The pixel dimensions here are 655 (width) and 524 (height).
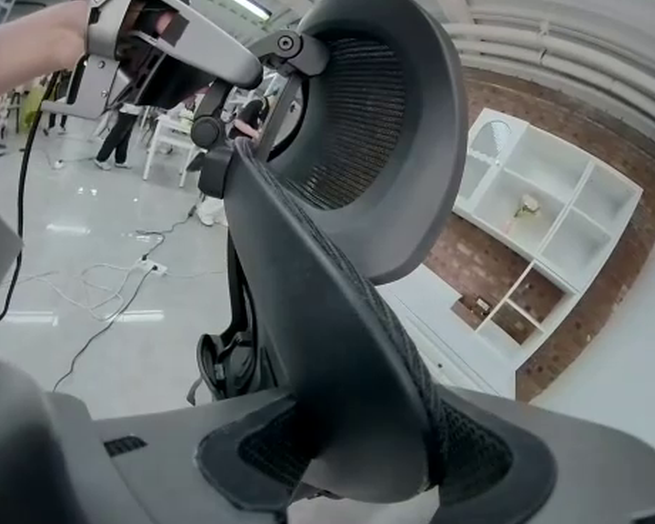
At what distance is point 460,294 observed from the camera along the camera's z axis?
4.049 feet

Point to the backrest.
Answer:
(342,332)

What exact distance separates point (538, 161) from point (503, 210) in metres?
0.396

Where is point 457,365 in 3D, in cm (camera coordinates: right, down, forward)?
(48.2, 39.4, 66.1)

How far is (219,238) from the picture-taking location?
210.4cm

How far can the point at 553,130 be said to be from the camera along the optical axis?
2.692 feet

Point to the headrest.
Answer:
[373, 116]

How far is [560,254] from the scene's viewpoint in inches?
29.57

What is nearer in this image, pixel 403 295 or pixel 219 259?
pixel 403 295

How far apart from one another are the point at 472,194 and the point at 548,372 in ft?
3.867

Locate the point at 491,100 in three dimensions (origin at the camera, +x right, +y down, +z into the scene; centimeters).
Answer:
(116.8, -129.1, 113.6)

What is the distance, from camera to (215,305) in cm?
136.1

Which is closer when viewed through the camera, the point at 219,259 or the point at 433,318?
the point at 433,318

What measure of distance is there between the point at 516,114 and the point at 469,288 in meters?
1.334

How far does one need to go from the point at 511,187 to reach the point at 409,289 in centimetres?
82.8

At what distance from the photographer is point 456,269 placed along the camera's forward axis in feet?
4.185

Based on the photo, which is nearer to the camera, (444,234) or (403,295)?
(403,295)

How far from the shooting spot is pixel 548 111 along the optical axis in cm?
82.9

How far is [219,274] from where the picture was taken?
1.646 meters
